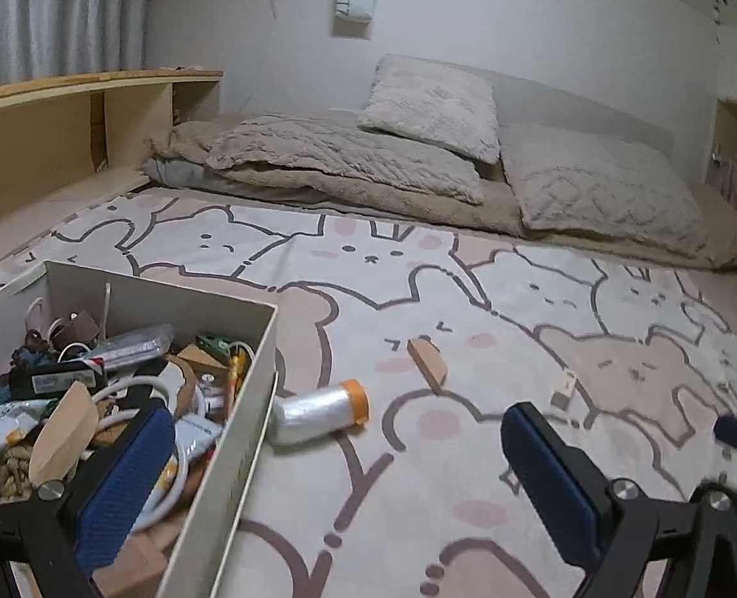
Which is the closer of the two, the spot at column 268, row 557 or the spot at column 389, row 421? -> The spot at column 268, row 557
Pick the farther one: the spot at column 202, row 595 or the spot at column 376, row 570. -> The spot at column 376, row 570
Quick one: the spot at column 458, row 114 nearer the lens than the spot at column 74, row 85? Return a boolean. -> False
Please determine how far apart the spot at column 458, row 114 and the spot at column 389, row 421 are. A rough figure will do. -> Roughly 88 cm
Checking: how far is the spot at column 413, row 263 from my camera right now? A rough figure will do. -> Roughly 67 cm
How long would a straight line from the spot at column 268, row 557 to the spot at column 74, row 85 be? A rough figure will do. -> Roughly 82 cm
